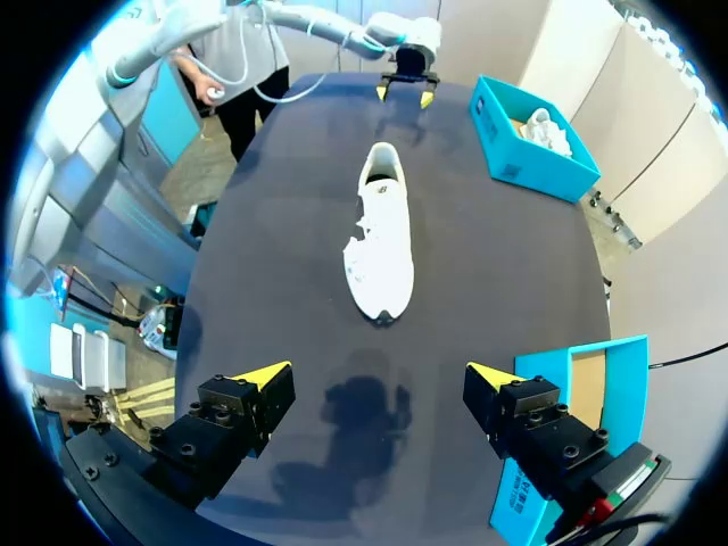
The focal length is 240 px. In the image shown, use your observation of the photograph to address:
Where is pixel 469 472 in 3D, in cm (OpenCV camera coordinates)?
(15.4, 33.4, 29.4)

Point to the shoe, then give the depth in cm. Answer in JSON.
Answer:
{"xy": [380, 239], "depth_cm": 33.5}

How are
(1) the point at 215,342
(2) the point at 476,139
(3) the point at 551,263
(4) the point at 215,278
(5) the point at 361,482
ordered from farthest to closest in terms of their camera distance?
(2) the point at 476,139 > (3) the point at 551,263 > (4) the point at 215,278 > (1) the point at 215,342 > (5) the point at 361,482

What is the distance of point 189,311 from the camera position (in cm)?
36.5

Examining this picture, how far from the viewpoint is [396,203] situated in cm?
34.3

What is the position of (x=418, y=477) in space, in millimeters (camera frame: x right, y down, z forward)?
(63, 326, 294)

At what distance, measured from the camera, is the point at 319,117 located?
559 millimetres

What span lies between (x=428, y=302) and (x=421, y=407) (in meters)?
0.176

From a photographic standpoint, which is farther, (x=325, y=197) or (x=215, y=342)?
(x=325, y=197)

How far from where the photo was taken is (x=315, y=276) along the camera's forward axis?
15.80 inches

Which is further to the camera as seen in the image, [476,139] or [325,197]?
[476,139]

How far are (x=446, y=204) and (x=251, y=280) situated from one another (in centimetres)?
40.8

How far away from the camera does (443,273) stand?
1.355 feet

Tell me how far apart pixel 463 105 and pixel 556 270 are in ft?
2.020

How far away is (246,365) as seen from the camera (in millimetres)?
344

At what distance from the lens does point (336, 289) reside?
39.6 centimetres

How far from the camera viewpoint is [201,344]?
34.7 cm

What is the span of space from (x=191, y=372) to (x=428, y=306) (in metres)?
0.463
